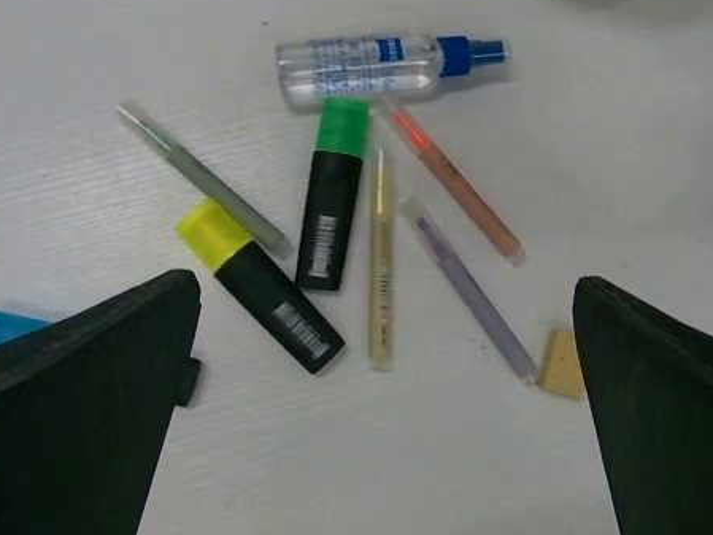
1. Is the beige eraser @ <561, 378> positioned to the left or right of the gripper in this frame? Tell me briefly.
Right.
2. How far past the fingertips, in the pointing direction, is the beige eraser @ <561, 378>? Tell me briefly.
Looks like 2.4 in.
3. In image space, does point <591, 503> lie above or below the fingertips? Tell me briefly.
Point <591, 503> appears below the fingertips in the image.
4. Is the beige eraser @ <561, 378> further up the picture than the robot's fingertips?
No.
